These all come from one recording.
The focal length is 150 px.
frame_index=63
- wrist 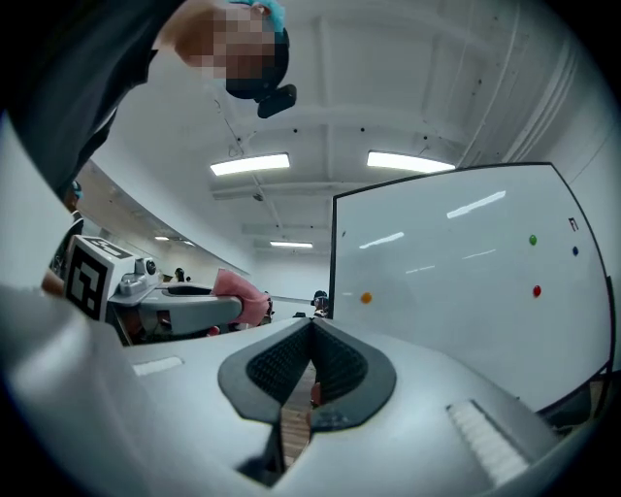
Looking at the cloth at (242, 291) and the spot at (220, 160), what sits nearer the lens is the cloth at (242, 291).
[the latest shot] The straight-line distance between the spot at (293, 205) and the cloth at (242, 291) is three hundred forty-four centimetres.
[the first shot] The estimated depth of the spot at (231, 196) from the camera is three hundred six centimetres.
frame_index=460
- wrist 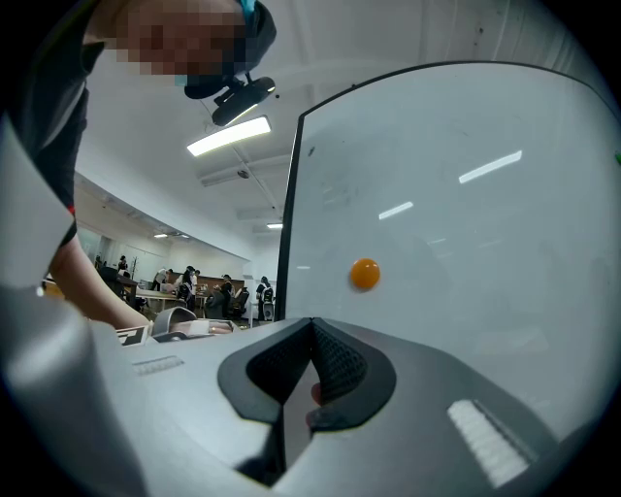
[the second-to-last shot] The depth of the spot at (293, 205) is three hundred forty-one centimetres.
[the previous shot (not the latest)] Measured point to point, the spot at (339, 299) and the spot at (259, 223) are four hundred nineteen centimetres apart.
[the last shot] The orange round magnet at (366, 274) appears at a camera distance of fifteen centimetres.
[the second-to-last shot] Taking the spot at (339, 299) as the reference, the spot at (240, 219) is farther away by three hundred sixty-two centimetres.
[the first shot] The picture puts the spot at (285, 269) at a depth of four hundred ninety centimetres.
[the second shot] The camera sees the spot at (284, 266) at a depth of twenty-two centimetres.
